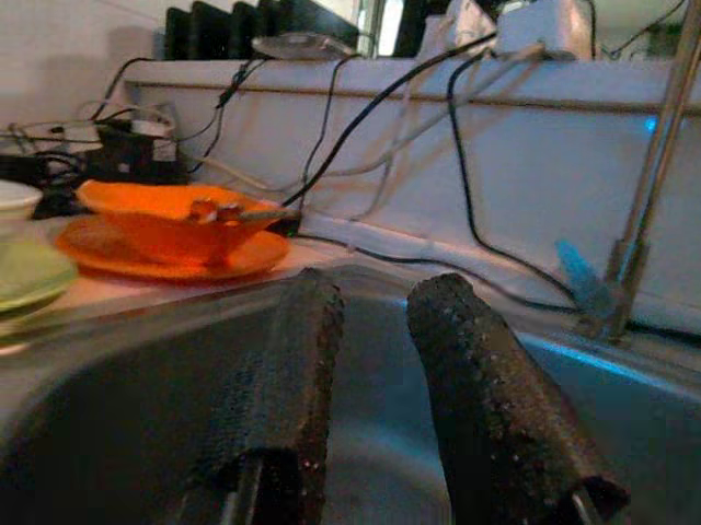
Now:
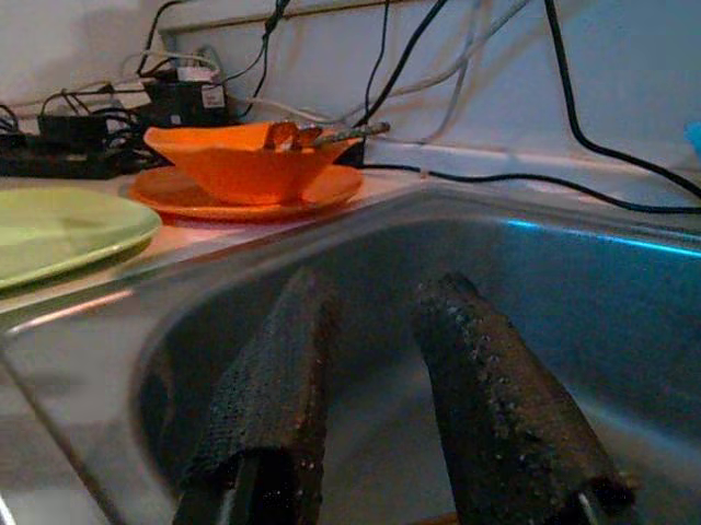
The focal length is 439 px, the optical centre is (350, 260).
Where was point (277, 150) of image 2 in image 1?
[200, 222]
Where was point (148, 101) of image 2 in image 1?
[99, 146]
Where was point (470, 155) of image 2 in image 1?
[392, 238]
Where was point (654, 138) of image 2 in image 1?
[541, 243]
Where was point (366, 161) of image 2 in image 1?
[300, 230]
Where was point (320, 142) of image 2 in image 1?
[244, 217]
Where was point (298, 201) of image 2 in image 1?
[223, 266]
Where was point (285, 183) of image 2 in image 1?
[210, 248]
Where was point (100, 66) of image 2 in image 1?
[54, 107]
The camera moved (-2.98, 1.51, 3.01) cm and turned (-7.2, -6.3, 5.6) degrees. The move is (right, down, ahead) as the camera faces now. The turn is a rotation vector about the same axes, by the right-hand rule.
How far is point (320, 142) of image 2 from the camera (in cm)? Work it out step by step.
Match in image 1: (244, 217)
Lens distortion: small
Without the rotation = (244, 217) rotated by (7.2, 6.3, -5.6) degrees = (286, 170)
Parallax in x = 286 - 320 = -34 px
Pixels from centre = 286 - 350 = -64 px
Depth = (focal length · move right - pixels from centre · move ahead) / parallax = (439 · (-2.98) - (-64) · 3.01) / (-34) = (-1308.22 - (-192.64)) / (-34) = -1115.58 / (-34) = 32.8 cm
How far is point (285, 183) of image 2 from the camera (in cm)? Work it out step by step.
Match in image 1: (210, 248)
Lens distortion: small
Without the rotation = (210, 248) rotated by (7.2, 6.3, -5.6) degrees = (257, 205)
Parallax in x = 257 - 285 = -28 px
Pixels from centre = 257 - 350 = -93 px
Depth = (focal length · move right - pixels from centre · move ahead) / parallax = (439 · (-2.98) - (-93) · 3.01) / (-28) = (-1308.22 - (-279.93)) / (-28) = -1028.29 / (-28) = 36.7 cm
